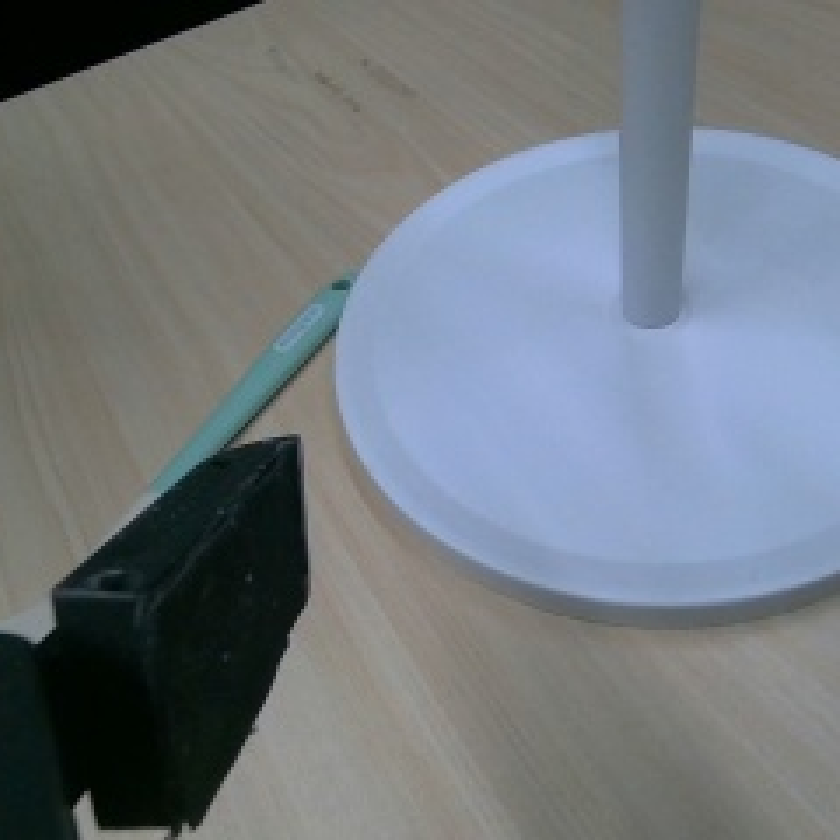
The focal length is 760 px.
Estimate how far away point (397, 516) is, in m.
0.217
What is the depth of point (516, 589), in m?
0.199
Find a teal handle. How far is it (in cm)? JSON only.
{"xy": [306, 334], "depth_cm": 26.4}
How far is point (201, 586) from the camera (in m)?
0.068
